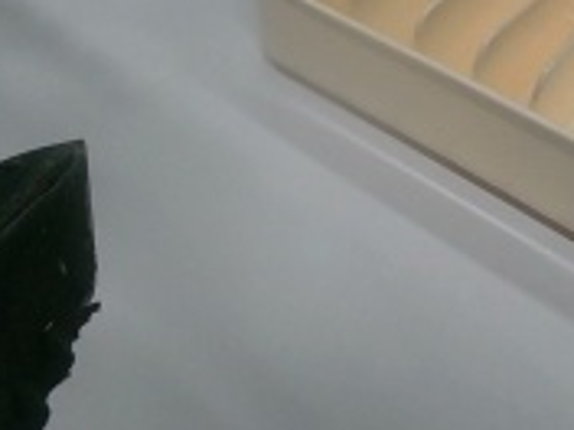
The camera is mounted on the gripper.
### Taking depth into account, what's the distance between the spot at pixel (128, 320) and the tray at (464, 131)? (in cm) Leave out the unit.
13.4

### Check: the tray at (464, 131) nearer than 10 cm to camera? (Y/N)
N.

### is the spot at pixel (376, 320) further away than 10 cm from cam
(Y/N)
Y.

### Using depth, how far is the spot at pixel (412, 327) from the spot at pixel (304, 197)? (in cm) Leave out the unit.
6.5

